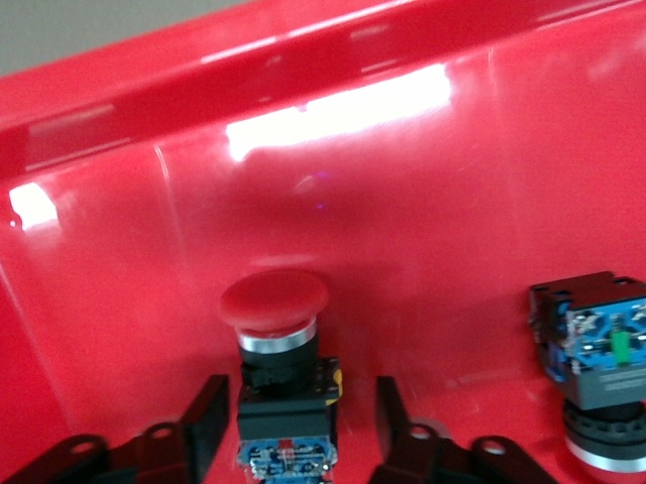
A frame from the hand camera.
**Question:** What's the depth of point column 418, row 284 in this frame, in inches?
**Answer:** 6.1 in from the camera.

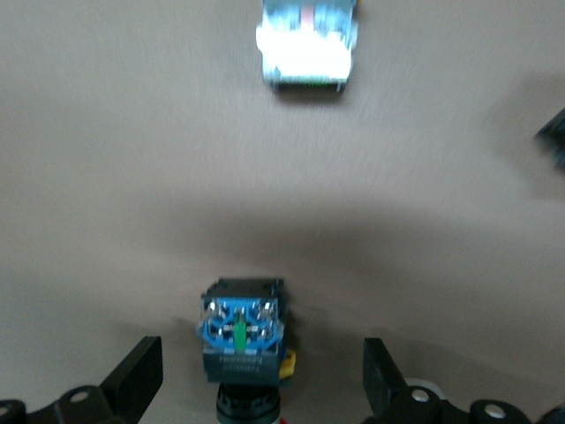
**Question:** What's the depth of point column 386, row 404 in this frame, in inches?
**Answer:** 4.5 in from the camera.

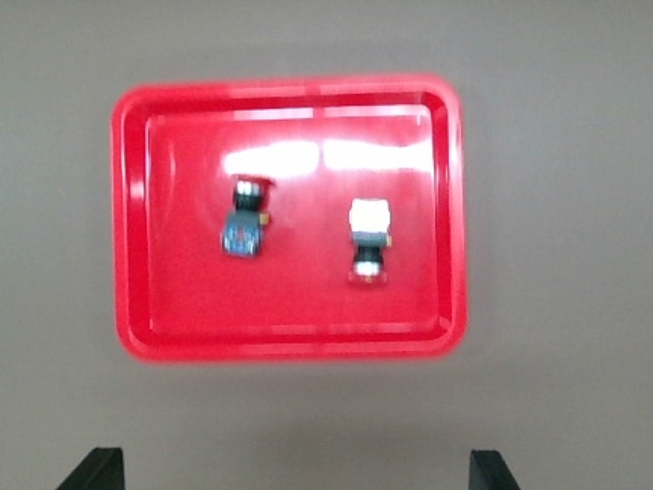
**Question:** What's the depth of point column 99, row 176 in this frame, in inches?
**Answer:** 23.1 in from the camera.

